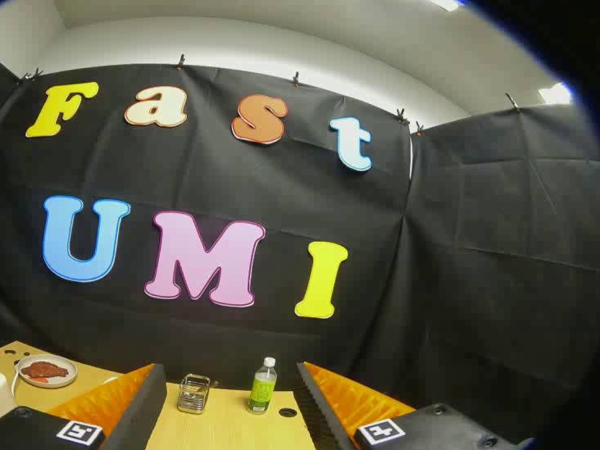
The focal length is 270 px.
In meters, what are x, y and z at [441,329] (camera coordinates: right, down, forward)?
(0.526, 0.384, 0.791)

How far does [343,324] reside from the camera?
0.925 meters

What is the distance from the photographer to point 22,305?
20.52 inches

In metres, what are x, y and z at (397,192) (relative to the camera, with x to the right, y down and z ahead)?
(0.410, -0.163, 1.070)

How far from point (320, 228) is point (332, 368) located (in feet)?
2.010

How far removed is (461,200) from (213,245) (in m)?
0.910

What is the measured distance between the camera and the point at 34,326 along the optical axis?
52.7cm

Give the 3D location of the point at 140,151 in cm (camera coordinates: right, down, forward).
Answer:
(-50.7, -30.3, 75.3)

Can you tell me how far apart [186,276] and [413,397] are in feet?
3.154

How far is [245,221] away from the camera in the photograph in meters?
0.843

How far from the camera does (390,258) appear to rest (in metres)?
1.022

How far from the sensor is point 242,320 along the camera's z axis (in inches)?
31.51

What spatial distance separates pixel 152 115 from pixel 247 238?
2.012 feet

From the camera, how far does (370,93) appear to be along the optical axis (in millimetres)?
1146

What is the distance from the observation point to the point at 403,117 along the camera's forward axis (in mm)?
1186

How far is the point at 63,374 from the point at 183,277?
54.5 centimetres

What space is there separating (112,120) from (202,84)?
371mm

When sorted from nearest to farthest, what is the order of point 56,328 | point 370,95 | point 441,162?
point 56,328
point 441,162
point 370,95

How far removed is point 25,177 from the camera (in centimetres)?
58.0

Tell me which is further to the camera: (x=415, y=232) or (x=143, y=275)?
(x=415, y=232)

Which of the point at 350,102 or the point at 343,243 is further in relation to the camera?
the point at 350,102

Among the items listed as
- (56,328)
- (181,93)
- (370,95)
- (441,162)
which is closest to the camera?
(56,328)
